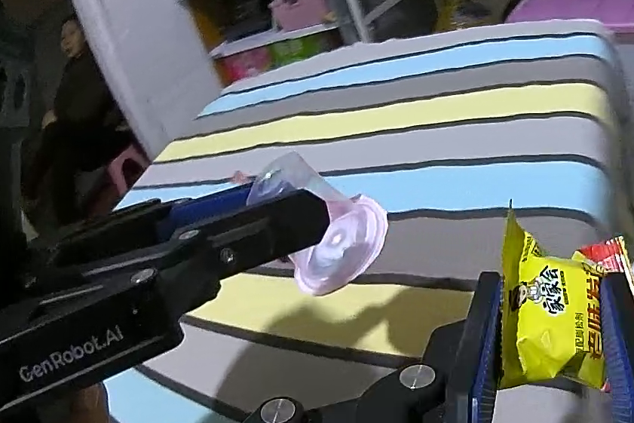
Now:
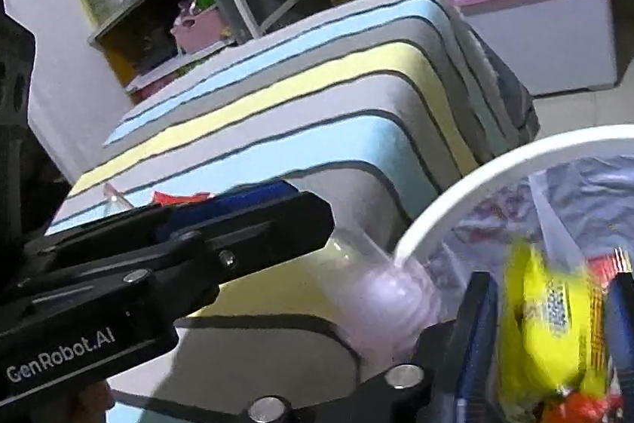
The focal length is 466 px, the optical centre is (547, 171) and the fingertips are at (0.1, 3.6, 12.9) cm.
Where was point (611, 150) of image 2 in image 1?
out of view
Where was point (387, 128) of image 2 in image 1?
[598, 179]
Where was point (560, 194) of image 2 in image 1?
out of view
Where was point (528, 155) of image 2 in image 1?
out of view
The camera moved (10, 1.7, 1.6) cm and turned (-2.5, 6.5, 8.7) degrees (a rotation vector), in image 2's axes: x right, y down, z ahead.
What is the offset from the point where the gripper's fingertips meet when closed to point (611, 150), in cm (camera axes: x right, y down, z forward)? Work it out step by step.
Same point in image 1: out of view, so can't triangulate
Depth ≈ 29.1 cm
Right of the camera = (x − centre x) × depth / focal length = (611 − 547) × 29.1 / 466 = 4.0 cm
Down from the camera = (y − centre y) × depth / focal length = (150 − 171) × 29.1 / 466 = -1.3 cm
From the fingertips = (right, down, depth) − fingertips = (4.0, -1.3, 29.1) − (0.1, 3.6, 12.9) = (3.9, -4.9, 16.2) cm
Between the fingers? no
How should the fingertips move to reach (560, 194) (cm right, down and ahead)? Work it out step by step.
Same point in image 1: out of view, so can't triangulate
Depth ≈ 30.7 cm
Right of the camera = (x − centre x) × depth / focal length = (560 − 547) × 30.7 / 466 = 0.9 cm
Down from the camera = (y − centre y) × depth / focal length = (194 − 171) × 30.7 / 466 = 1.5 cm
From the fingertips = (right, down, depth) − fingertips = (0.9, 1.5, 30.7) − (0.1, 3.6, 12.9) = (0.8, -2.1, 17.8) cm
Between the fingers? no
